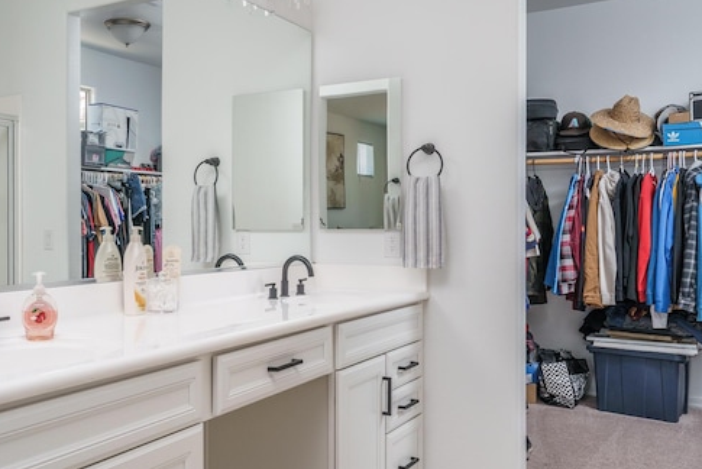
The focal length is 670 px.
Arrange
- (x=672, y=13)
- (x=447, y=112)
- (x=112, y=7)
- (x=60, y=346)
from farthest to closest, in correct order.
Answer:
1. (x=672, y=13)
2. (x=447, y=112)
3. (x=112, y=7)
4. (x=60, y=346)

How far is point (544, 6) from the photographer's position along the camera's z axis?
15.9ft

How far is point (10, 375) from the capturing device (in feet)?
3.61

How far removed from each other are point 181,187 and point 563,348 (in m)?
3.41

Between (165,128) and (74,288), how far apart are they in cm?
67

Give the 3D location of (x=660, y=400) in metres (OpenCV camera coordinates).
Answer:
(1.85, 0.99, 4.12)

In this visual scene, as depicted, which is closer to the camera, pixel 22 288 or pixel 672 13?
pixel 22 288

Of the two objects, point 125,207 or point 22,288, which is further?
point 125,207

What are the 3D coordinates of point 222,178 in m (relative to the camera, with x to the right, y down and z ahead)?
(-0.49, -0.21, 2.54)

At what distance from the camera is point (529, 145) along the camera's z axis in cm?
452

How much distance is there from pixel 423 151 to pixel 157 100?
1.09 m

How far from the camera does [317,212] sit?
297 cm

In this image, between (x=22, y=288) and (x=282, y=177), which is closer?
(x=22, y=288)

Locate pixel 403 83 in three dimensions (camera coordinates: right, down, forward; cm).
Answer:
(21, -62, 279)

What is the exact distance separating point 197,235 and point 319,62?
105 centimetres

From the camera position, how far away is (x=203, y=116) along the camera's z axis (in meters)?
2.44

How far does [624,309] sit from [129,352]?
12.1ft

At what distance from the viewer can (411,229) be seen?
264cm

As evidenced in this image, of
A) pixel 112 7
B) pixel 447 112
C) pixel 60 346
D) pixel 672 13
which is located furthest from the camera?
pixel 672 13

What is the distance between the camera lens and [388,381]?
7.84 feet

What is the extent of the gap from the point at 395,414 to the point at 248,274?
0.78 metres

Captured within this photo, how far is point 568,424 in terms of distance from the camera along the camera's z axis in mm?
3990

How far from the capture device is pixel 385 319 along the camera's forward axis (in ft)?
7.89
